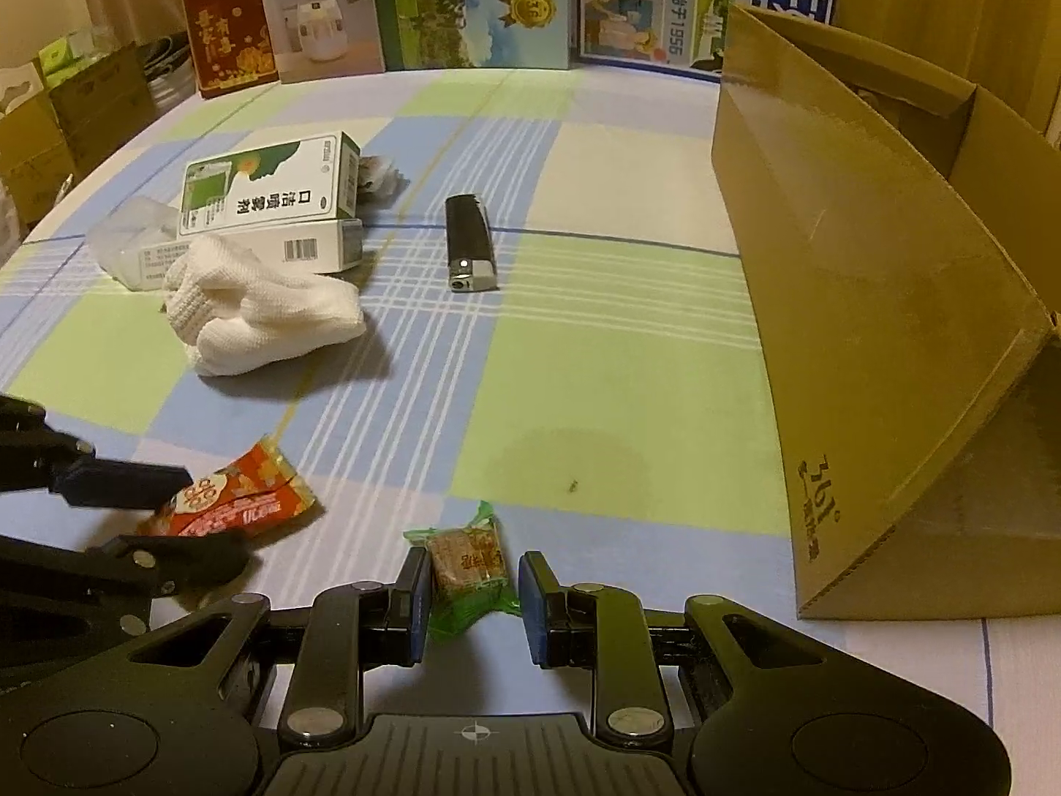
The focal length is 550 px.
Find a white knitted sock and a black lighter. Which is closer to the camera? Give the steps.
White knitted sock: at (257, 322), depth ≈ 20.4 cm
Black lighter: at (469, 245), depth ≈ 27.8 cm
Compare the depths: 20.4 < 27.8
Closer to the camera: white knitted sock
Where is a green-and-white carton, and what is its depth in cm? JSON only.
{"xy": [272, 212], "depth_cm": 28.6}
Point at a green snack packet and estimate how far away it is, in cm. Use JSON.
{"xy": [469, 567], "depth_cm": 14.6}
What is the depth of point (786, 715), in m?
0.05
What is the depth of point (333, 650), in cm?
7.4
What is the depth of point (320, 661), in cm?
7.1
